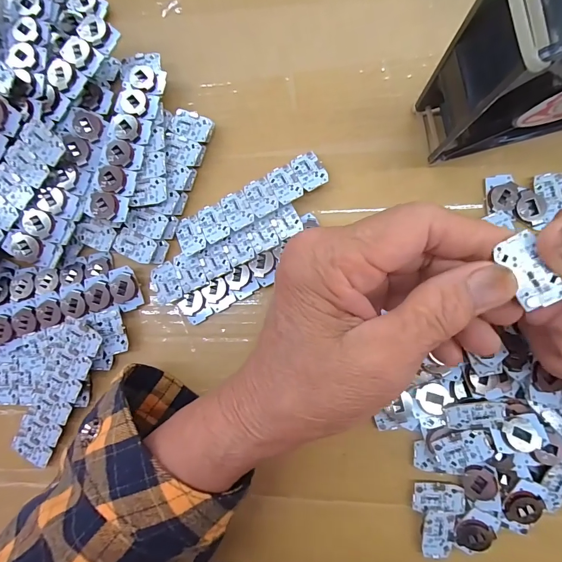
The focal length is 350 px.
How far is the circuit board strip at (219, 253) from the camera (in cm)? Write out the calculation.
Endpoints: (153, 291), (298, 215)
Real span ≈ 10.9 cm
Span in the image = √((298 - 153)² + (291 - 215)²) = 164 px
Depth = focal length · real span / span in the image = 350 · 10.9 / 164 = 23.3 cm
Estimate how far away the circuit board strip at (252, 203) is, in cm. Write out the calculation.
Endpoints: (178, 243), (321, 164)
Real span ≈ 11.0 cm
Span in the image = √((321 - 178)² + (243 - 164)²) = 163 px
Depth = focal length · real span / span in the image = 350 · 11.0 / 163 = 23.6 cm
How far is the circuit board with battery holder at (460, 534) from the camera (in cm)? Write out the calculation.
Endpoints: (421, 530), (498, 529)
Real span ≈ 4.5 cm
Span in the image = √((498 - 421)² + (530 - 529)²) = 77 px
Depth = focal length · real span / span in the image = 350 · 4.5 / 77 = 20.5 cm
